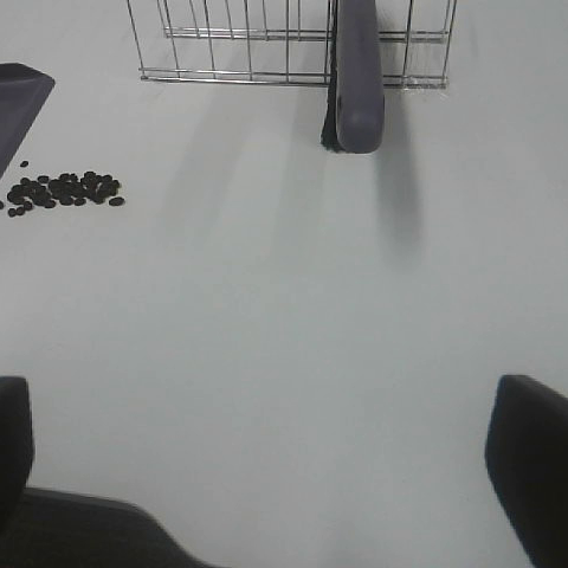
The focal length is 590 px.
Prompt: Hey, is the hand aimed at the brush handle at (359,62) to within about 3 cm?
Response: No

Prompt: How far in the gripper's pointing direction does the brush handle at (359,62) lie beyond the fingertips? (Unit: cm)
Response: Approximately 27 cm

